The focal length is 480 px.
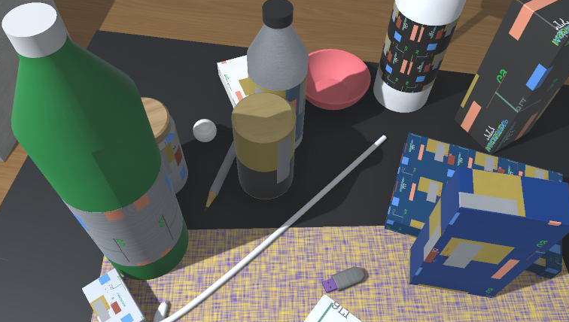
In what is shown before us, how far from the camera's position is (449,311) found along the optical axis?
496mm

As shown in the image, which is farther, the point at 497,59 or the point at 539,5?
the point at 497,59

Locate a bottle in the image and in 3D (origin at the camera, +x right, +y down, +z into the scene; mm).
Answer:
(94, 145), at (-126, -10, 319)

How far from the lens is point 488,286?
48.0cm

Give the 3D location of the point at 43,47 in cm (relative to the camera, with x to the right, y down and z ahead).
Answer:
(-14.0, -6.6, 27.7)

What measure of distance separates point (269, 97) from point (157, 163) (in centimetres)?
15.0

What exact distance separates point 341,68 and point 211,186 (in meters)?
0.25

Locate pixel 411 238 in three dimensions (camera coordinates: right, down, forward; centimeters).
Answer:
(14.4, 8.8, 54.2)

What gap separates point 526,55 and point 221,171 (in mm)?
360

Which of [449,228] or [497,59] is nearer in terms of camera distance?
[449,228]

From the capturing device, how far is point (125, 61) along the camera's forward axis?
691 millimetres

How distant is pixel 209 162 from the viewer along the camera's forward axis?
0.60m

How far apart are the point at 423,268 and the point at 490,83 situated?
23.7cm

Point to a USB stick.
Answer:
(344, 279)

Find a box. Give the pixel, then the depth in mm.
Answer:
[115, 305], 468 mm

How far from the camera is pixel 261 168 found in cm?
50.7

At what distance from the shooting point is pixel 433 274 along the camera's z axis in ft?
1.57

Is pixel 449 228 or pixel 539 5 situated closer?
pixel 449 228

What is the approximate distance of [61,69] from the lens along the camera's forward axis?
292 mm

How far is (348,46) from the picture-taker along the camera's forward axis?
1724mm
